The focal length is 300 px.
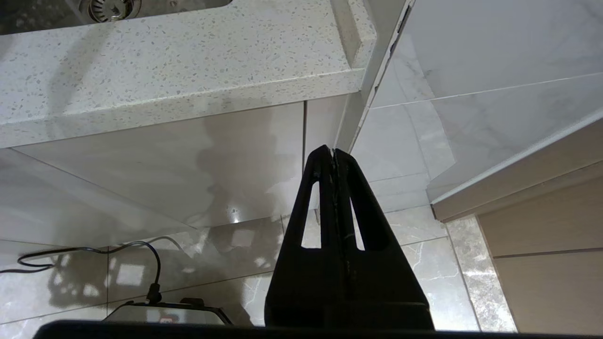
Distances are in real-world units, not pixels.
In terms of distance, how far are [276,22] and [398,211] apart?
100.0 centimetres

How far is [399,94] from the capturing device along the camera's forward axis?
0.320 m

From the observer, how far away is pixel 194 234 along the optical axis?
3.574 feet

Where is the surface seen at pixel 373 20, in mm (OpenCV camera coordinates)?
(58, -123, 246)

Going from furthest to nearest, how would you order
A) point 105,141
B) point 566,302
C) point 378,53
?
point 566,302 → point 105,141 → point 378,53

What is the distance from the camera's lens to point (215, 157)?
451mm

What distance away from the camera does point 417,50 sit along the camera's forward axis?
25.0cm

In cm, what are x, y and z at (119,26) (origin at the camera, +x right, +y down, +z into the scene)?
(-18.3, -14.4, 29.9)

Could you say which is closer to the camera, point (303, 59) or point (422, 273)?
point (303, 59)

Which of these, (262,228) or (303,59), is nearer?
(303,59)

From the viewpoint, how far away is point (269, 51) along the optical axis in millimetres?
290

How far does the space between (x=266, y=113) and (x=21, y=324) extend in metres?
1.296

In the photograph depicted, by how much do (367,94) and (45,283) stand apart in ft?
4.356

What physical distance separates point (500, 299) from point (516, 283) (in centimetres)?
11.3

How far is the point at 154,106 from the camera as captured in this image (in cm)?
27.8

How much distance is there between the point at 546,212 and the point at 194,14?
3.293 ft

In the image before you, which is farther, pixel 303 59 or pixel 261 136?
pixel 261 136

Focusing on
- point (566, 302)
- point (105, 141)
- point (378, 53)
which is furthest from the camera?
point (566, 302)

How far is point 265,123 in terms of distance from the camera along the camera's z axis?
377 millimetres

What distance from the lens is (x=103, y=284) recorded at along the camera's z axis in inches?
42.27

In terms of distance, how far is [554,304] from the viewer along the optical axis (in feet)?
3.124

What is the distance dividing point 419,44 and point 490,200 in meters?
0.766

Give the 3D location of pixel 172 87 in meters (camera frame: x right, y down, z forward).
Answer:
(-0.120, -0.076, 0.277)
